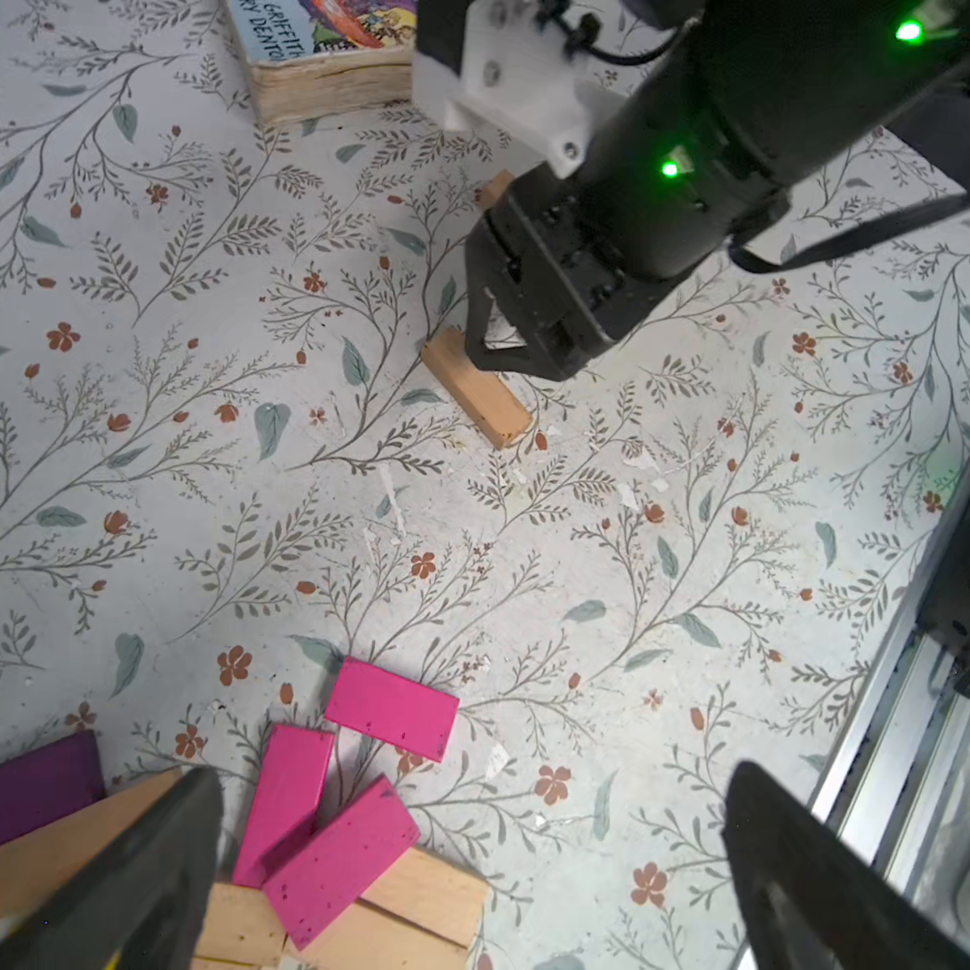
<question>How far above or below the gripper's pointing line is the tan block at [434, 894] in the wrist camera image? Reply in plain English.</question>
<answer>Shift 17.0 centimeters down to line up.</answer>
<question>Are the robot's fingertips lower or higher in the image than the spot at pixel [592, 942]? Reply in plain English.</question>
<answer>In the image, the robot's fingertips appear higher than the spot at pixel [592, 942].</answer>
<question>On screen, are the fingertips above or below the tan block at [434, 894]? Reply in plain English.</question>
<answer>The fingertips appear above the tan block at [434, 894] in the image.</answer>
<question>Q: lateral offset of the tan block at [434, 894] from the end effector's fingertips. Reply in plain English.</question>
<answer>Best guess: 1.5 centimeters to the left.</answer>
